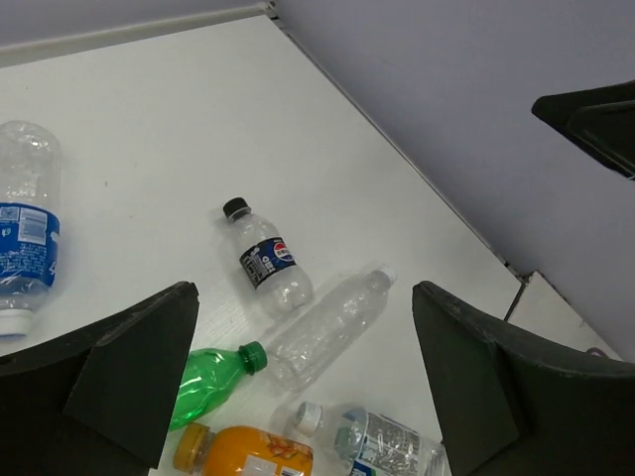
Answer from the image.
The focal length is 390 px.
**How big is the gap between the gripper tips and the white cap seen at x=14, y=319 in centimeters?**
30.6

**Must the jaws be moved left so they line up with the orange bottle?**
Yes.

